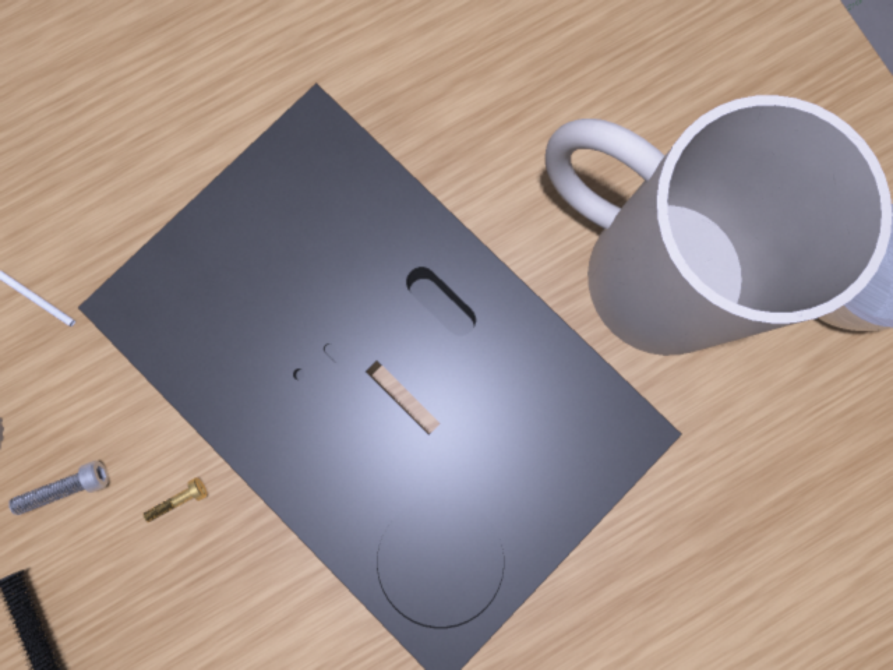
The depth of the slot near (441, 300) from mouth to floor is 2.5 cm.
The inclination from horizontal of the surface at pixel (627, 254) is 90°.
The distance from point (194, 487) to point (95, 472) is 4.1 cm.
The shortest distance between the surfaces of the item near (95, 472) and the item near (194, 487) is 2.0 cm.
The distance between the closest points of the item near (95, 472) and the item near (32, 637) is 2.2 cm.
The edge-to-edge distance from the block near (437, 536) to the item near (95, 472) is 4.3 cm.
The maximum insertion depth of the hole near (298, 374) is 0.7 cm.
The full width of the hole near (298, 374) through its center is 0.5 cm.
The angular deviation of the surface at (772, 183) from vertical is 0°.
